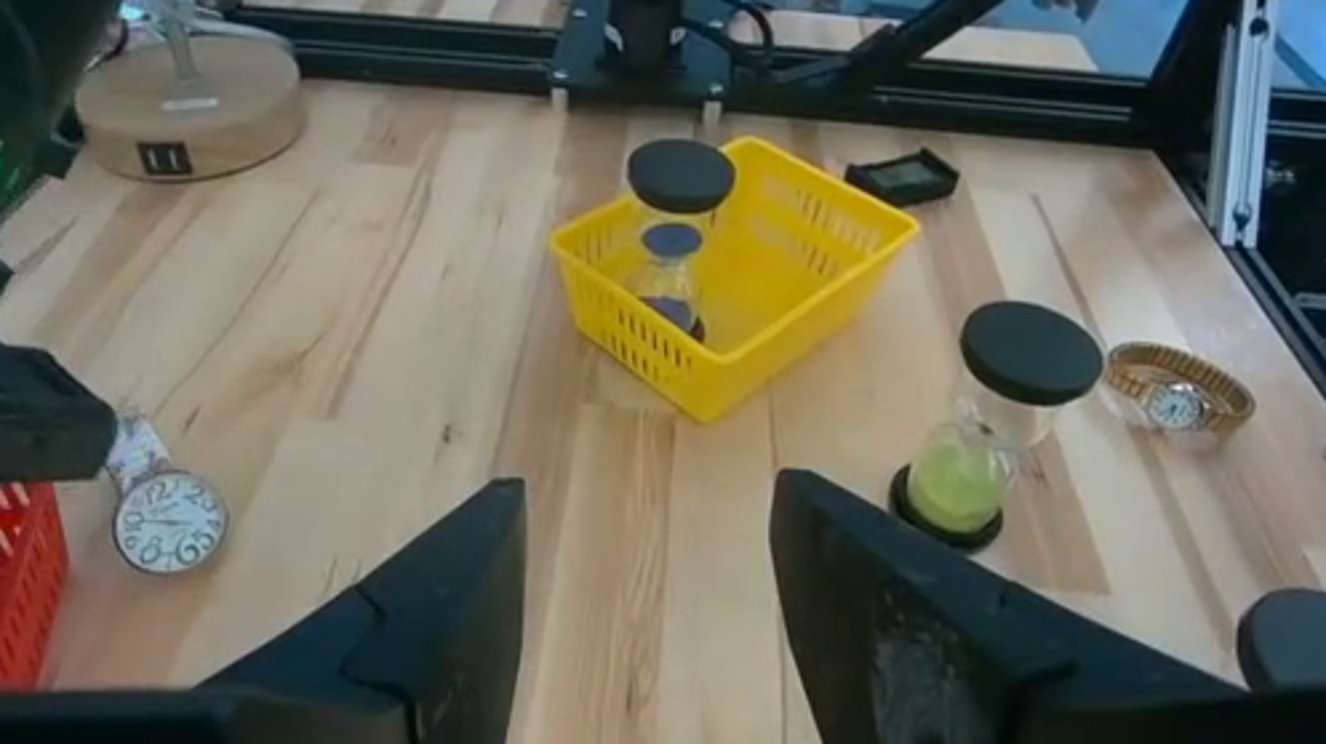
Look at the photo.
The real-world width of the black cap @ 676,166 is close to 4.6 centimeters.
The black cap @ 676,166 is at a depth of 36.9 centimeters.
